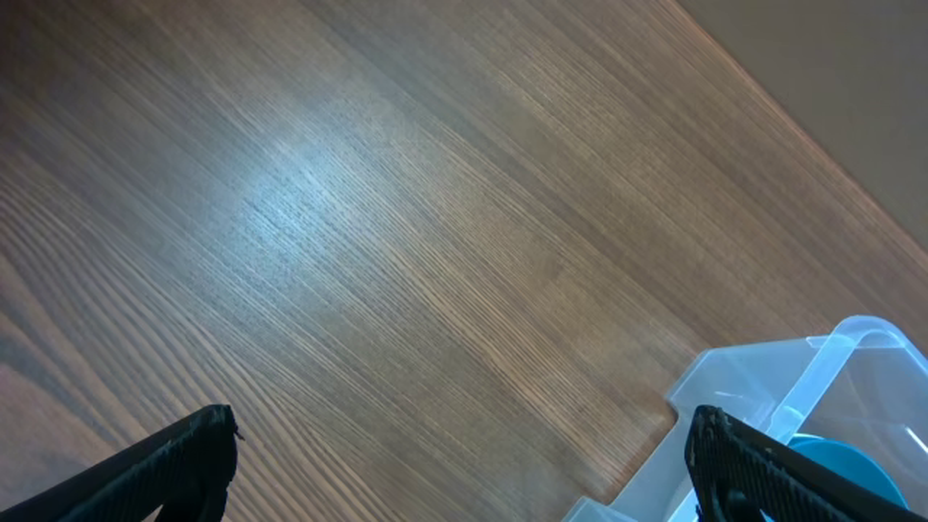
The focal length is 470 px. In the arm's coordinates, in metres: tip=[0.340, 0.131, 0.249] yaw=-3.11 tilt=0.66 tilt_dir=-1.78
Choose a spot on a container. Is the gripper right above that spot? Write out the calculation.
Container: pixel (809, 383)
Spot straight below the gripper: (398, 370)
Error right in the picture: about 0.220 m
Error up in the picture: about -0.002 m
Picture right, in the arm's axes = (cos(yaw), sin(yaw)) = (cos(-3.11), sin(-3.11)) = (-1.000, -0.032)
Picture up, in the arm's axes = (-sin(yaw), cos(yaw)) = (0.032, -1.000)
Move = error right * picture right + error up * picture up = 0.220 * (-1.000, -0.032) + (-0.002) * (0.032, -1.000) = (-0.220, -0.005) m
Target = tip + move = (0.340, 0.131) + (-0.220, -0.005) = (0.120, 0.126) m
Distance to move = sqrt((-0.220)^2 + (-0.005)^2) = 0.220 m
Lined up (within 0.02 m)? 0.220 >= 0.02, so no
